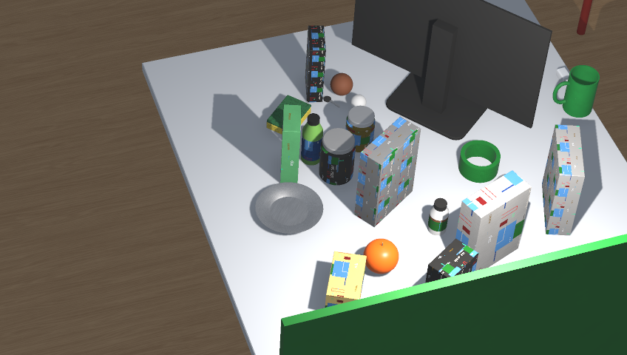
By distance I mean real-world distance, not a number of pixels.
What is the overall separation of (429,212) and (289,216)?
0.327 metres

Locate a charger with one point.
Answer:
(563, 74)

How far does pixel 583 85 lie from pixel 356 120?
0.573m

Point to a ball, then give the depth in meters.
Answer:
(341, 84), 4.020 meters

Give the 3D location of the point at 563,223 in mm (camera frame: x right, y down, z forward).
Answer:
(579, 107, 3754)

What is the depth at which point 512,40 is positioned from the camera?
3.764 m

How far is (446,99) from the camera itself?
13.150 ft

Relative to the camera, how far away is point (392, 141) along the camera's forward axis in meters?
3.664

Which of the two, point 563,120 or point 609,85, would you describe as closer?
point 563,120

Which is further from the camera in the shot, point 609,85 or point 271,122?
point 609,85

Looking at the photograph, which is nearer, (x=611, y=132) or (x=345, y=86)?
(x=345, y=86)

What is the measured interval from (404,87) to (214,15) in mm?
1373

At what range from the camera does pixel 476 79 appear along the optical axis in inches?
153.99

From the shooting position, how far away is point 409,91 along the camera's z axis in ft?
13.348

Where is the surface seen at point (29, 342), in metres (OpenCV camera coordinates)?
(-0.769, 0.445, 4.385)

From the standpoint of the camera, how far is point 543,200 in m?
3.855

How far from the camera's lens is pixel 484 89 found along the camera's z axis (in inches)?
154.26

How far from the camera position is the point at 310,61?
12.914 ft

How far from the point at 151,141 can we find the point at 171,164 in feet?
0.373
